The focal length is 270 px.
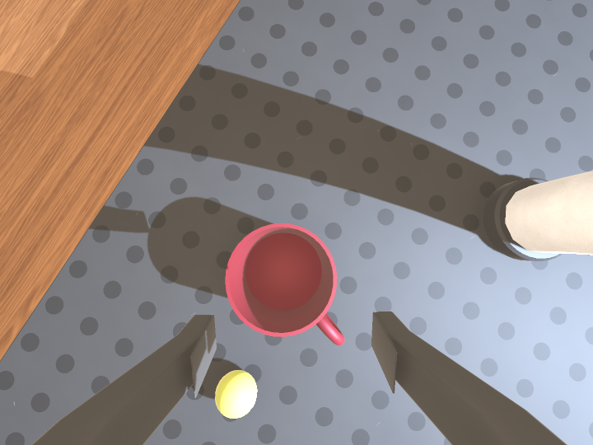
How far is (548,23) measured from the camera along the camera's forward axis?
33.4 centimetres

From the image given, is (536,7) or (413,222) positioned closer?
(413,222)

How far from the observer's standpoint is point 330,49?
324 mm

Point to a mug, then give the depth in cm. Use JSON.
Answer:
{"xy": [282, 282], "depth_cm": 29.2}

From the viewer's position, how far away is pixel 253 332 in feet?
0.953

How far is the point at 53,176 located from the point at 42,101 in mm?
320

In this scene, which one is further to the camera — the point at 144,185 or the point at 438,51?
the point at 438,51

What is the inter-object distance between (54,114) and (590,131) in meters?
1.583

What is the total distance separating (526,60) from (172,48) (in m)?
1.269

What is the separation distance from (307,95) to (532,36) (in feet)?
0.932

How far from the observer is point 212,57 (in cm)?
31.9

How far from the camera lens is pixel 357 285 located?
298 mm

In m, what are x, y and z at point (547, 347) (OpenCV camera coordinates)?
(0.272, 0.135, 0.296)

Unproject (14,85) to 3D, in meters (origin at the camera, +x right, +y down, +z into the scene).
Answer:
(-1.156, -0.562, 1.122)

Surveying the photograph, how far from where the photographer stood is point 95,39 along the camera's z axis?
1149 millimetres

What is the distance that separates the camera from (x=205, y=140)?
30.9cm

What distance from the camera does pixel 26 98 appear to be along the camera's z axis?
44.01 inches

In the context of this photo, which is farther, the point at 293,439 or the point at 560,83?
the point at 560,83

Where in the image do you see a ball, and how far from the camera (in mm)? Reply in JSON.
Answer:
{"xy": [235, 394], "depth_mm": 248}
